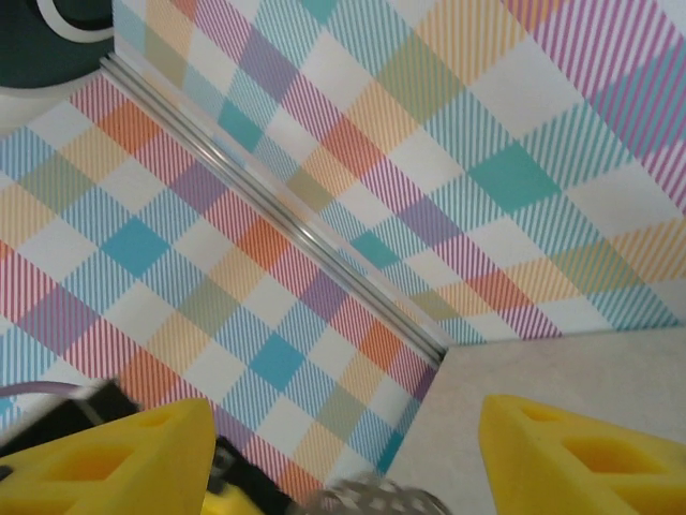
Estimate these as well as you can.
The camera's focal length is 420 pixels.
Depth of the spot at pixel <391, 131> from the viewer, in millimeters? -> 596 mm
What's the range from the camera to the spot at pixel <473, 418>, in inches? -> 29.0 in
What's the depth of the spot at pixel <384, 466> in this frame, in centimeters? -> 89.0 cm
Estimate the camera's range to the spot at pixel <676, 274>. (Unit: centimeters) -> 51.2 cm
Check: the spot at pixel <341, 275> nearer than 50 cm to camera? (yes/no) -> no
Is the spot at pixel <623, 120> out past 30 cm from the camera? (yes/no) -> yes
